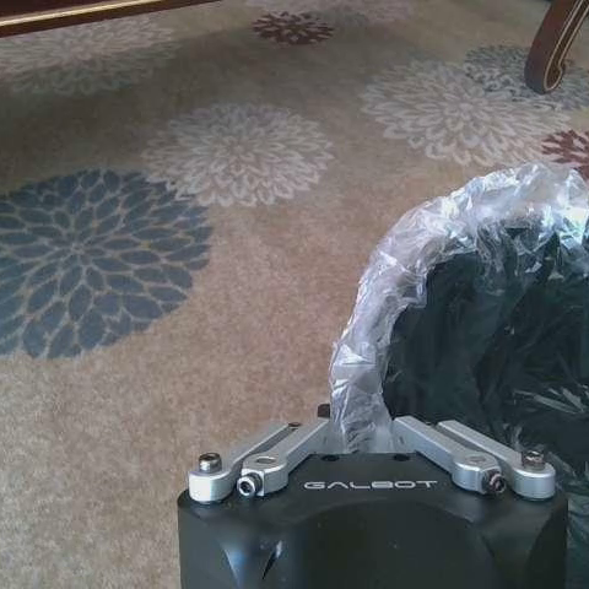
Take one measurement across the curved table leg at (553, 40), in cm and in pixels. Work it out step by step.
Real size ≈ 7.9 cm
Edges: (536, 33), (569, 47)
Apparent size = √((569 - 536)² + (47 - 33)²) = 36 px
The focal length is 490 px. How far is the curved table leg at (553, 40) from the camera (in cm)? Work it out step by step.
Depth = focal length × real size / apparent size = 490 × 7.9 / 36 = 107.5 cm
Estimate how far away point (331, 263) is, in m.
0.704
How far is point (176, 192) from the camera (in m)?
0.787
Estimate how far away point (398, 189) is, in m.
0.830
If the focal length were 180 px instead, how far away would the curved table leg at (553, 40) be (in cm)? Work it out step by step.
Depth = focal length × real size / apparent size = 180 × 7.9 / 36 = 39.5 cm
